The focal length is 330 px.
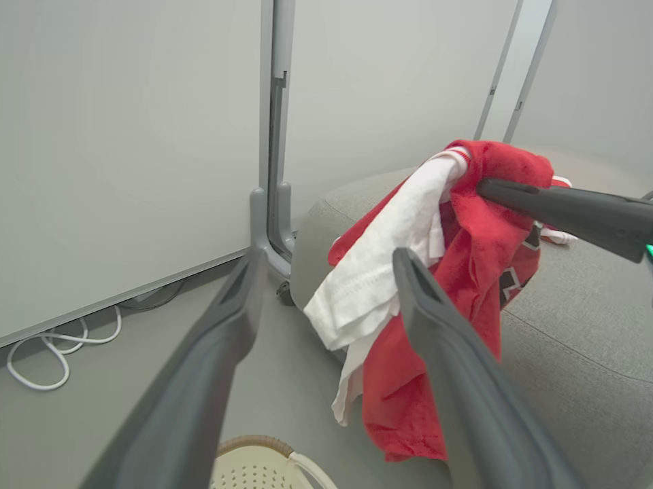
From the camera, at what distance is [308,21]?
2.243 ft

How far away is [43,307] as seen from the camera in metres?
0.60

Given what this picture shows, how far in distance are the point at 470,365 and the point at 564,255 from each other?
457 millimetres

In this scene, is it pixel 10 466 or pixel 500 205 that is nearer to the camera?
pixel 500 205

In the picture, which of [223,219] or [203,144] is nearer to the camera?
[203,144]

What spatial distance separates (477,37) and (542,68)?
313 mm

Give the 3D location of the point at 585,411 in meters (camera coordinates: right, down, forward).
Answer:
(0.250, 0.162, 0.307)

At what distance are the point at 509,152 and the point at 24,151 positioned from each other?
62.8 centimetres

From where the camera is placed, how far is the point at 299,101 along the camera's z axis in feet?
2.52

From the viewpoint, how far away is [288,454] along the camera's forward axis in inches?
15.40

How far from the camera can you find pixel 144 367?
2.126ft

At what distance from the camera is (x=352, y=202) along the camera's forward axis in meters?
0.55

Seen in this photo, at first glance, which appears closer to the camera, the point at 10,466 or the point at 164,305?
the point at 10,466

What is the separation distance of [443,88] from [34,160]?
1146 millimetres

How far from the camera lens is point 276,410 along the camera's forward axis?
597 mm

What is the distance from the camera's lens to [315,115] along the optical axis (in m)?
0.82

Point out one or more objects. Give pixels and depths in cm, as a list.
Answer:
- hanging jersey [469, 284]: 16.9 cm

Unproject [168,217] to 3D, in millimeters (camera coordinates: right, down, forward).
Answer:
(-321, -55, 687)
